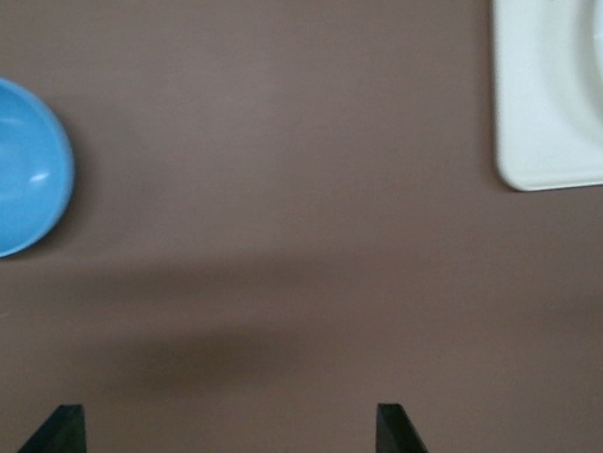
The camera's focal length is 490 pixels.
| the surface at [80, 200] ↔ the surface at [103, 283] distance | 73 mm |
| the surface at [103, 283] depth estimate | 412 mm |
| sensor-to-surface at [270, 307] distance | 447 mm |
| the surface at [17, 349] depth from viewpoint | 401 mm |
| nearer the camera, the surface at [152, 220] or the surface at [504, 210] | the surface at [152, 220] |
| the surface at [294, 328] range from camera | 454 mm |
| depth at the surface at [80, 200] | 401 mm |
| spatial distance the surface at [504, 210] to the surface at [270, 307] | 244 mm |
